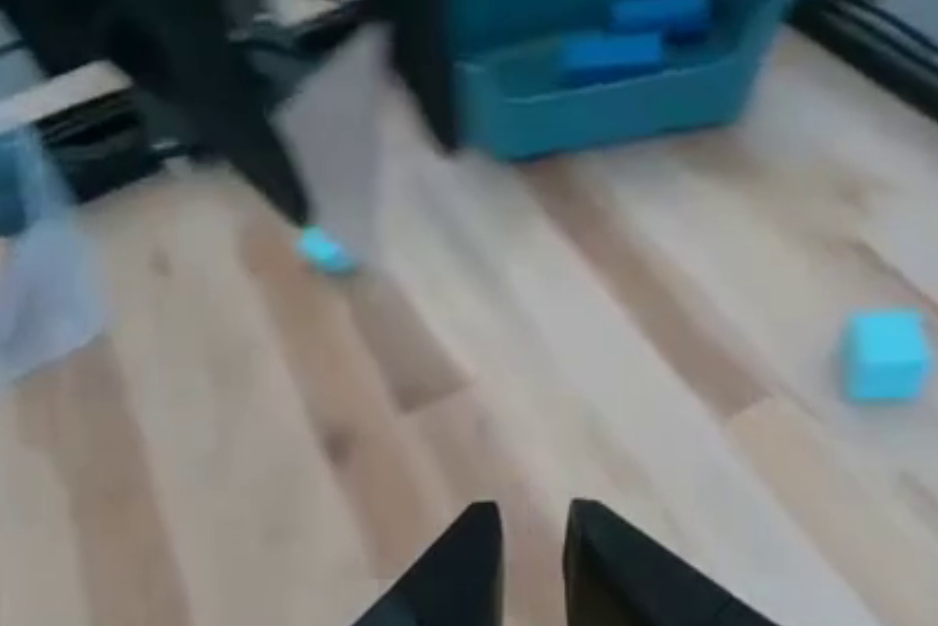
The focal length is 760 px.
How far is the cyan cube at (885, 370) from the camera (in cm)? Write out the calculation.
True span: about 4.4 cm
Edges: (885, 309), (885, 405)
Span in the image = 405 - 309 = 96 px
Depth = focal length * true span / span in the image = 760 * 4.4 / 96 = 34.8 cm
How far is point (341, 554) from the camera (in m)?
0.355
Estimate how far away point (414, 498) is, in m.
0.365
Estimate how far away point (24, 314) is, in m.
0.434
